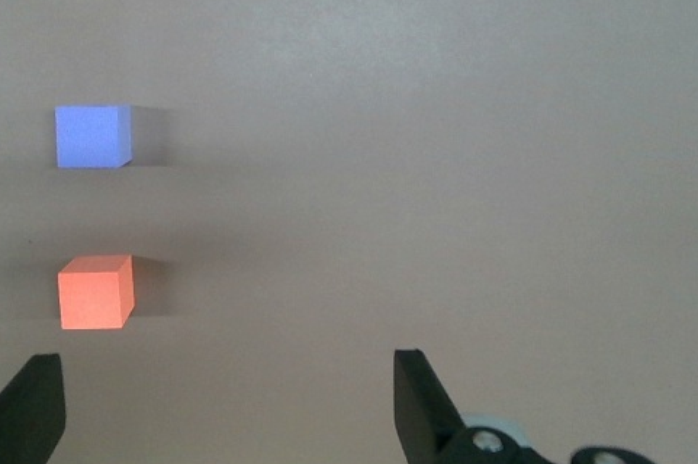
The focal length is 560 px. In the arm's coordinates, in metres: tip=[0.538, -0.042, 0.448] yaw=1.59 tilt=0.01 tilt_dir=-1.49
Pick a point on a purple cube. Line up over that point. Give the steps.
Purple cube: pixel (92, 135)
Where the gripper would land: (256, 164)
Gap right in the picture ≈ -0.157 m
Gap up in the picture ≈ 0.038 m
Picture right, in the arm's axes = (cos(yaw), sin(yaw)) = (cos(1.59), sin(1.59)) = (-0.019, 1.000)
Picture up, in the arm's axes = (-sin(yaw), cos(yaw)) = (-1.000, -0.019)
Move = gap right * picture right + gap up * picture up = -0.157 * (-0.019, 1.000) + 0.038 * (-1.000, -0.019) = (-0.035, -0.158) m
New position = tip + move = (0.538, -0.042) + (-0.035, -0.158) = (0.503, -0.200) m
Length of the move = sqrt((-0.035)^2 + (-0.158)^2) = 0.162 m
Already lined up (within 0.02 m)? 0.162 >= 0.02, so no
